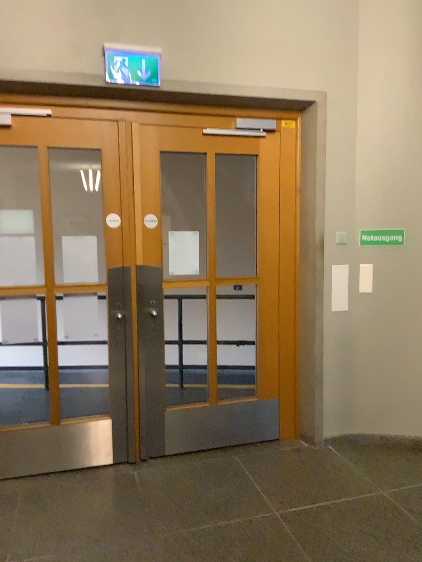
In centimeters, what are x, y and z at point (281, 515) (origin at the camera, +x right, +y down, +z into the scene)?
(38, 130, 253)

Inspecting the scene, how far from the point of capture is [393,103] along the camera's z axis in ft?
10.4

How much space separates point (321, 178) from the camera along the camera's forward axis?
3164 millimetres

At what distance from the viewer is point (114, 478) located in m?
2.96

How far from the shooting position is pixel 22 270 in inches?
115

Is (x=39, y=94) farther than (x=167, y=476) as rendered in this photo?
No

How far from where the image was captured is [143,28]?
279cm

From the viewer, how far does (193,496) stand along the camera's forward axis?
2.72 m

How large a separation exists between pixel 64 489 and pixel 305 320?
6.22 ft

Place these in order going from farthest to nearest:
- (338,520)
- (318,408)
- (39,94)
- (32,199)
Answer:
(318,408)
(32,199)
(39,94)
(338,520)

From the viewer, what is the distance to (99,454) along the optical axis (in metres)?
3.11

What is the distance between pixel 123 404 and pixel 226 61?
7.58ft

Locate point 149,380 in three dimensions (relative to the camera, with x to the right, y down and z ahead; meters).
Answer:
(-0.41, 0.71, 3.15)

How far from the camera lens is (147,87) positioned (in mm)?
2775

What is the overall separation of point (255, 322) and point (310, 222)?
83 cm

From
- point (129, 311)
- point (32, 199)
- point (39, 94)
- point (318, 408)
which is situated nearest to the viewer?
point (39, 94)

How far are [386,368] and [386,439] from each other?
52cm

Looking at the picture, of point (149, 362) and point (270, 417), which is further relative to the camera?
point (270, 417)

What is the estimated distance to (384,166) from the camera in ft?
10.6

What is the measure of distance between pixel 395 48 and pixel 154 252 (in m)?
2.12

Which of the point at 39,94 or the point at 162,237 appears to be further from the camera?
the point at 162,237

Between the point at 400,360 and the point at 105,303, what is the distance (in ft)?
6.89

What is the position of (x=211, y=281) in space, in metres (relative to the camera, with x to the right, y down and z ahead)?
(0.01, 0.04, 3.21)
